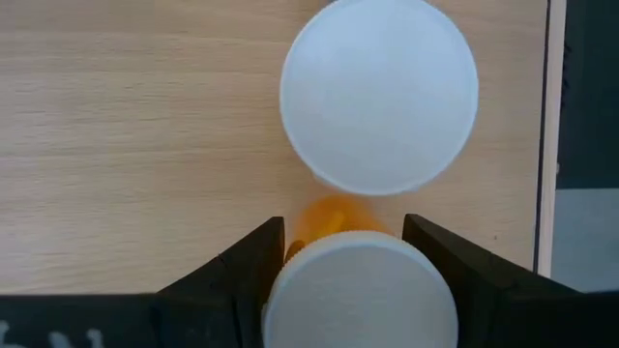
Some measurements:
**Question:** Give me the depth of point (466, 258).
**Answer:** 2.8 in.

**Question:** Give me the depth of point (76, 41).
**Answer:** 5.0 in.

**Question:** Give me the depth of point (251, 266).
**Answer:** 2.9 in.

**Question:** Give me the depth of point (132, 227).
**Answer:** 5.5 in.

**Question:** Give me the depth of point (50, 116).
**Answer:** 5.2 in.

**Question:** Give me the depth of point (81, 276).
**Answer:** 5.6 in.

